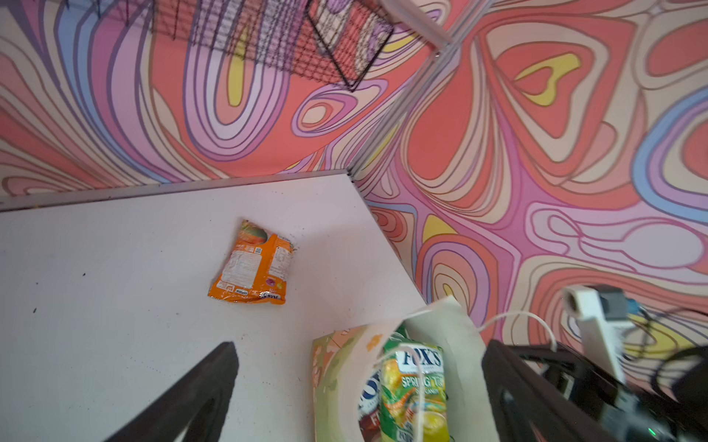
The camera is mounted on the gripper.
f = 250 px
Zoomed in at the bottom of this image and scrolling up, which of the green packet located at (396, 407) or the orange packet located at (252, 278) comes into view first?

the green packet

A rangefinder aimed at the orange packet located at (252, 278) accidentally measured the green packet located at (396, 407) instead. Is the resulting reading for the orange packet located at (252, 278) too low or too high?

too low

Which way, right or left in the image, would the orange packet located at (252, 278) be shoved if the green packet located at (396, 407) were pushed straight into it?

left

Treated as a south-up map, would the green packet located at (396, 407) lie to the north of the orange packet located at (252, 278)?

yes

